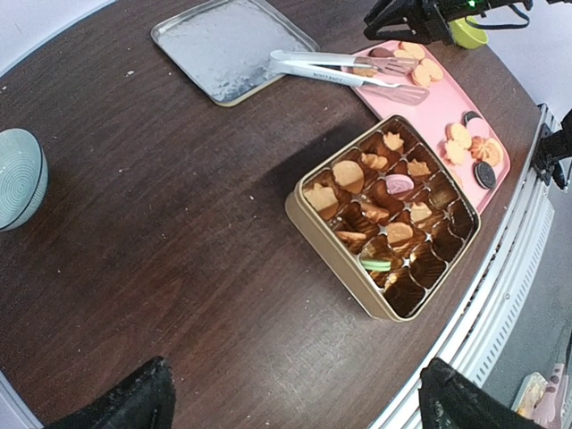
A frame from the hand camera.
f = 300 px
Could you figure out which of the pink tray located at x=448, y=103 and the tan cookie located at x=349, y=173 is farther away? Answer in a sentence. Comparing the pink tray located at x=448, y=103 with the tan cookie located at x=349, y=173, the object at greater depth is the pink tray.
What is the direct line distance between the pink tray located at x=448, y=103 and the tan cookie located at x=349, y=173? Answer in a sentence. The Euclidean distance from the pink tray located at x=448, y=103 to the tan cookie located at x=349, y=173 measures 289 millimetres.
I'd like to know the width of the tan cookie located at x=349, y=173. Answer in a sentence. The tan cookie located at x=349, y=173 has a width of 37 millimetres.
